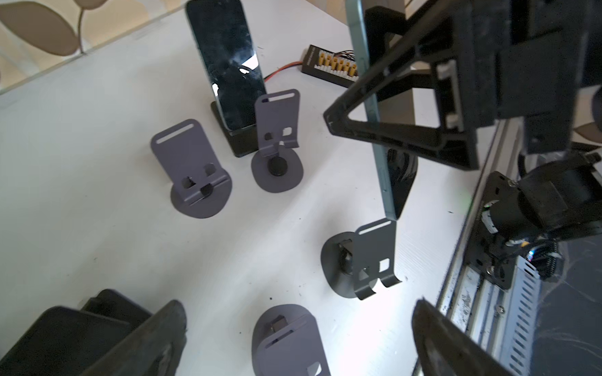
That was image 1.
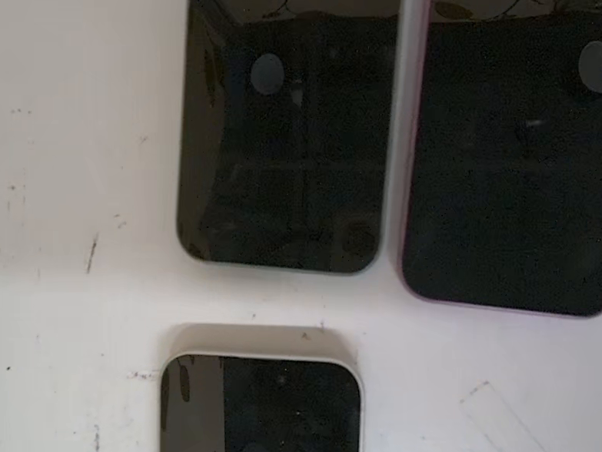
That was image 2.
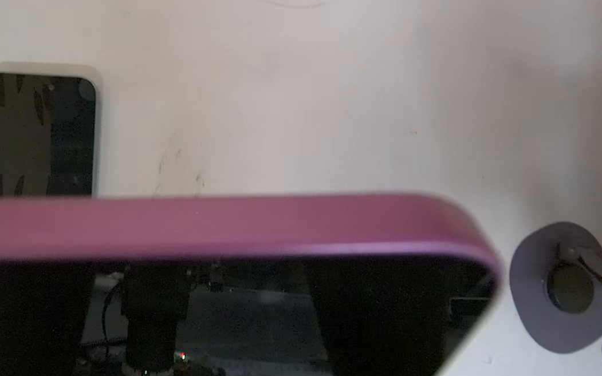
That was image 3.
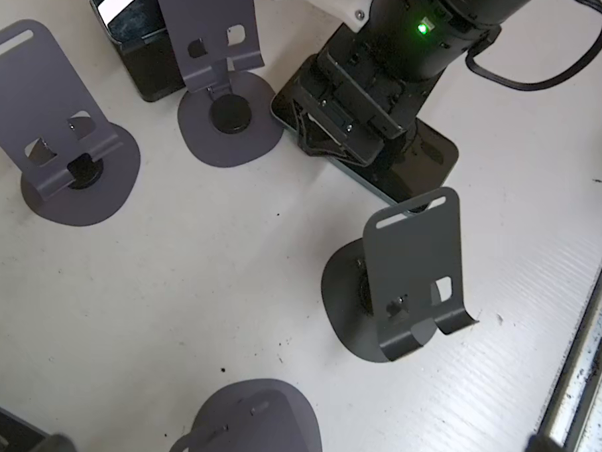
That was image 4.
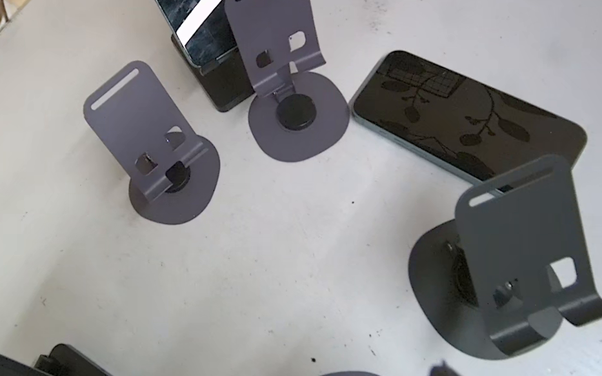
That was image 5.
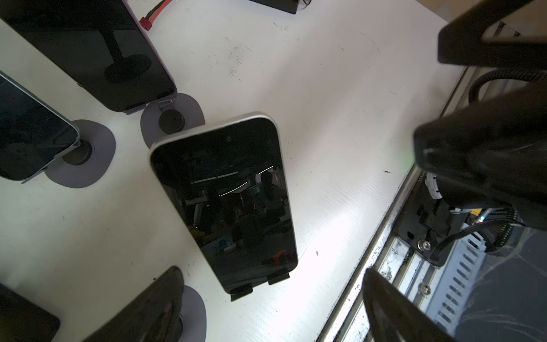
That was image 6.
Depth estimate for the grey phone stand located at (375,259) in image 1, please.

It's roughly 26.3 cm from the lens.

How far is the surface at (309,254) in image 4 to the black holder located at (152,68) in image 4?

Best guess: 17.8 cm.

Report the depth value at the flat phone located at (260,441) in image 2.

Somewhere near 17.3 cm.

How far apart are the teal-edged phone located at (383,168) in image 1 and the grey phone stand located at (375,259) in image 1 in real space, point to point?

Approximately 15.0 cm.

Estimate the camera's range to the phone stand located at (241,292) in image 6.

Maybe 17.4 cm.

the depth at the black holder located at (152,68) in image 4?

33.5 cm from the camera.

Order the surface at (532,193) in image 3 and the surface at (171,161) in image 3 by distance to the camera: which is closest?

Pretty sure it's the surface at (171,161) in image 3.

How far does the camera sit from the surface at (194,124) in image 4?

Somewhere near 35.1 cm.

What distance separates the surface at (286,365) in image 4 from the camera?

Approximately 29.8 cm.

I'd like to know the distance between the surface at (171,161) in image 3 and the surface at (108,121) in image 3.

About 4.8 cm, straight-line.

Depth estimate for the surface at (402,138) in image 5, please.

Depth: 35.5 cm.

